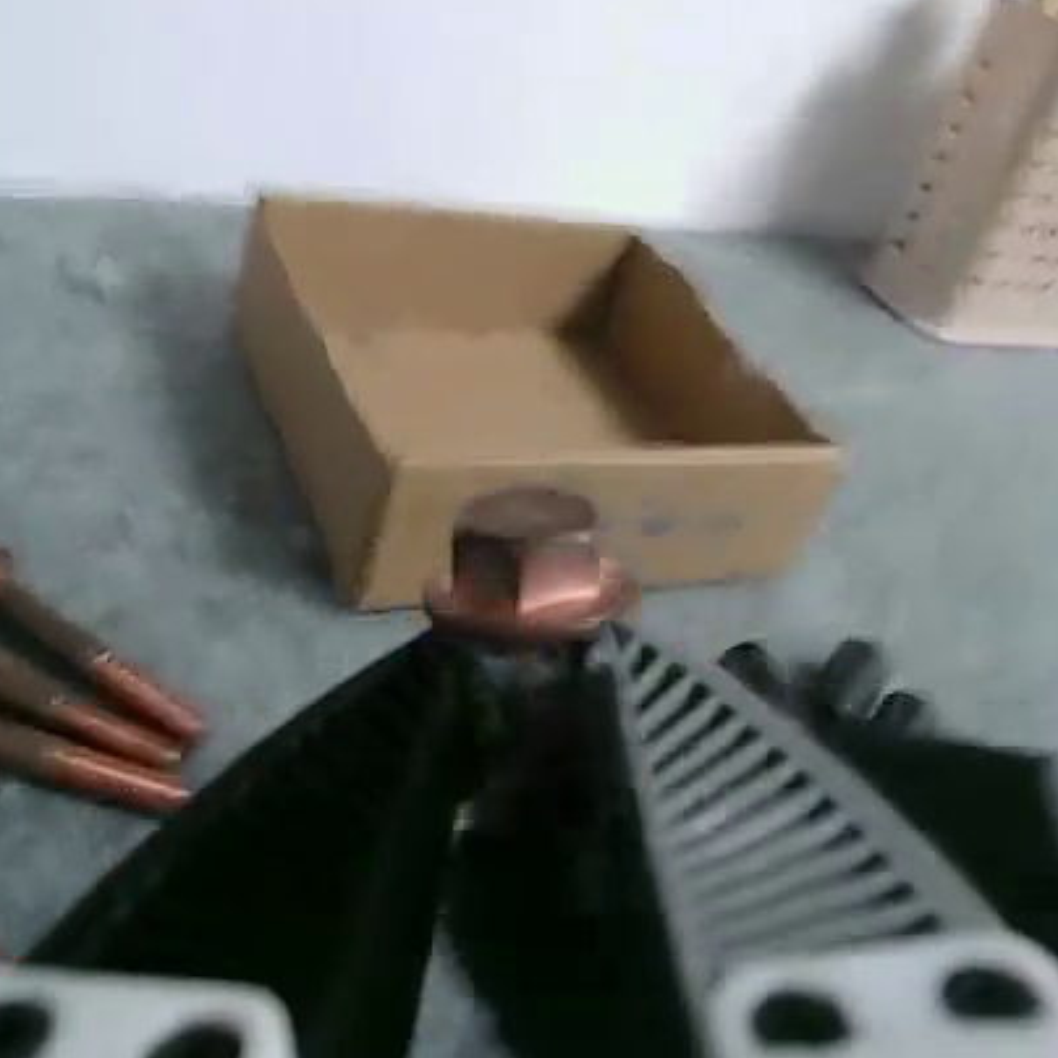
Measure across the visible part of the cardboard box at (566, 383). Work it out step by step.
True size ≈ 17.9 cm
Opposite edges: (265, 408), (750, 368)
Apparent size = √((750 - 265)² + (408 - 368)²) = 487 px
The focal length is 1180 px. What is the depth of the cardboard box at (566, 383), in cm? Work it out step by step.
Distance from the camera = focal length · true size / apparent size = 1180 · 17.9 / 487 = 43.4 cm
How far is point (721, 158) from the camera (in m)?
0.606
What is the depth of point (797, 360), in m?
0.578
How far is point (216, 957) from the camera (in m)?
0.082
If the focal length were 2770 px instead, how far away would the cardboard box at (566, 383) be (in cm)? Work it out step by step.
Distance from the camera = focal length · true size / apparent size = 2770 · 17.9 / 487 = 101.8 cm
